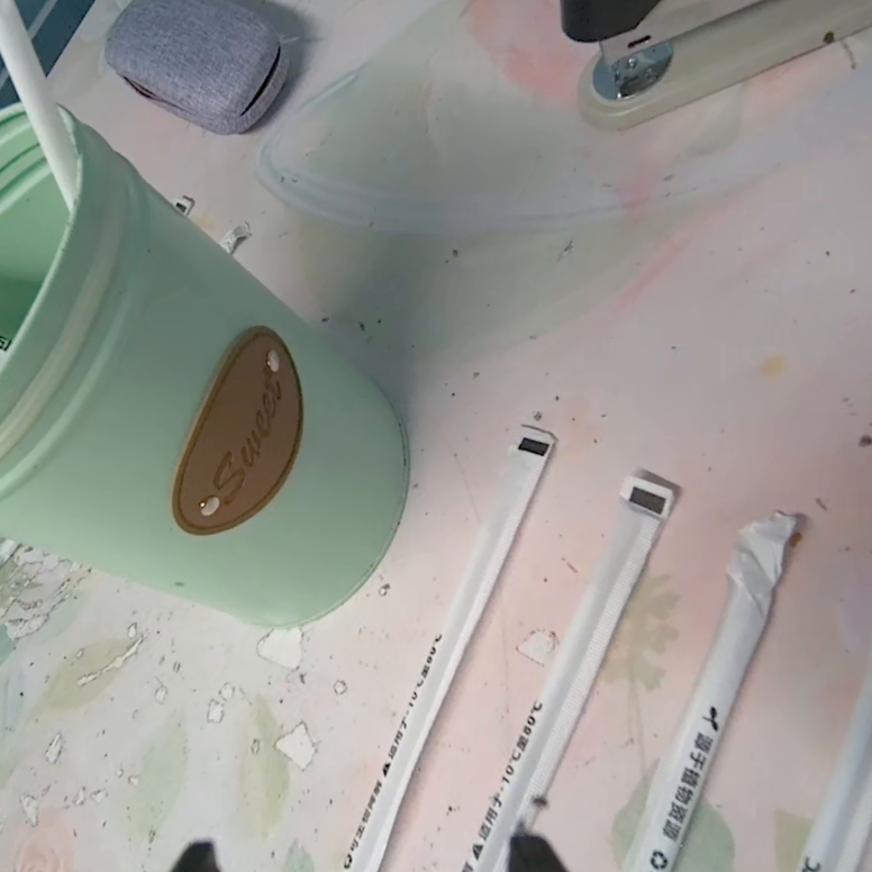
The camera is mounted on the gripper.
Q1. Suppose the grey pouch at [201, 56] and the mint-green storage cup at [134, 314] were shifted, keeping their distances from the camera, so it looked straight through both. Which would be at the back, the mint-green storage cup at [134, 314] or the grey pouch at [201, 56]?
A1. the grey pouch

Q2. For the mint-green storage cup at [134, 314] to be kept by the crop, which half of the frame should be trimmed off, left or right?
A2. right

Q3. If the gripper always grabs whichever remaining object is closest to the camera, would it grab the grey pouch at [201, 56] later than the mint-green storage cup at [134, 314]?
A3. yes

